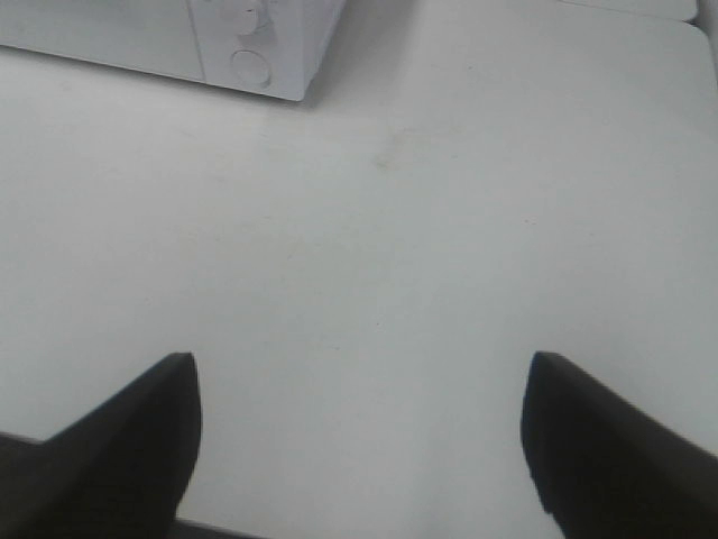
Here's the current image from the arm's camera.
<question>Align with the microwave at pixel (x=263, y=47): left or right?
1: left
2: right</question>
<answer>1: left</answer>
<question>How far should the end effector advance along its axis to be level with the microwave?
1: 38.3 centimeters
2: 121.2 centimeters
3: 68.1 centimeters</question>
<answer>1: 38.3 centimeters</answer>
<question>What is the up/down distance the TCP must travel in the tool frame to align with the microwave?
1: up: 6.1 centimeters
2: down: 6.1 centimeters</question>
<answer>1: up: 6.1 centimeters</answer>
